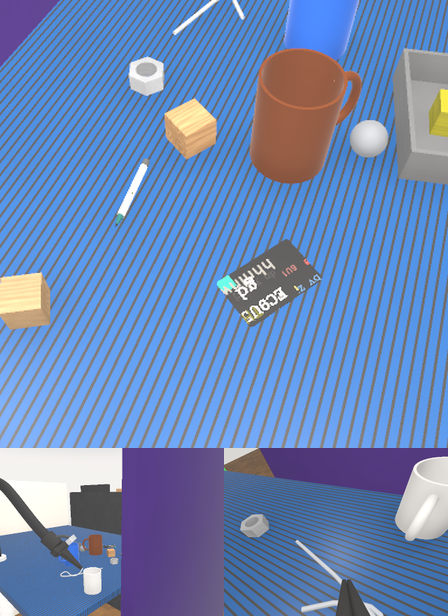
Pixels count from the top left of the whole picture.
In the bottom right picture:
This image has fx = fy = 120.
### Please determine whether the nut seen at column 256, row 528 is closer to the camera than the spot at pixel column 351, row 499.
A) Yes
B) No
A) Yes

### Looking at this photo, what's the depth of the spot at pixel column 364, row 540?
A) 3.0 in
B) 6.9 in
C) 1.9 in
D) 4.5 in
B) 6.9 in

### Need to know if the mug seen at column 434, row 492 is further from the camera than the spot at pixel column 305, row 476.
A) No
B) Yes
A) No

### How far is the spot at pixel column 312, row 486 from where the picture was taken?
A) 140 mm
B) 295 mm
B) 295 mm

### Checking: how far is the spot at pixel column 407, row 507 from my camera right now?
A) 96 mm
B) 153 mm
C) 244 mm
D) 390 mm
B) 153 mm

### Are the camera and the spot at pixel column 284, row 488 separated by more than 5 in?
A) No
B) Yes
B) Yes

